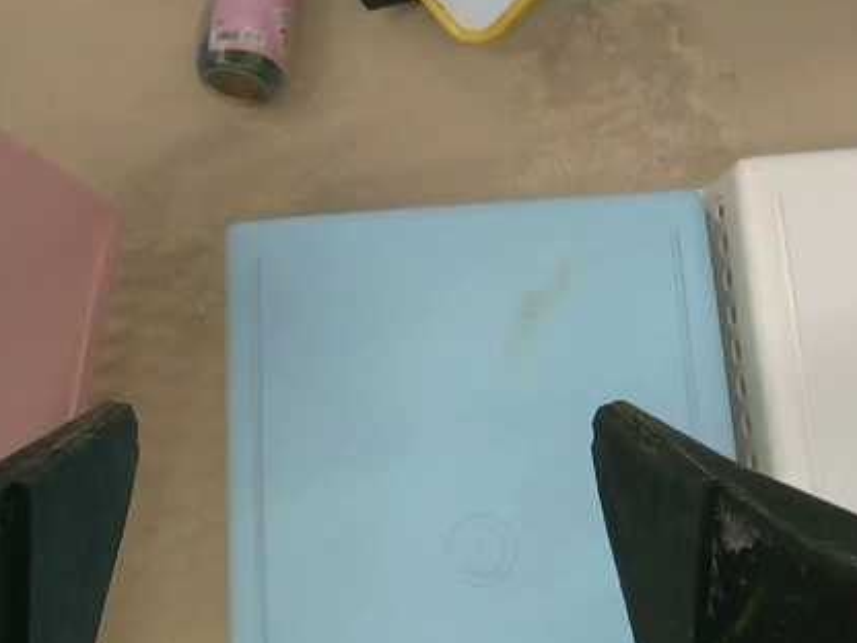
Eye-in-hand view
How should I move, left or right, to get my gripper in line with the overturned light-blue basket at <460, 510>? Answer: right
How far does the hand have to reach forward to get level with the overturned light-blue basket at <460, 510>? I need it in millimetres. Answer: 56 millimeters
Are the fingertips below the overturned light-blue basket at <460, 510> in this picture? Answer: no
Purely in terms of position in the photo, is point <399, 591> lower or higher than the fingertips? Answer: lower
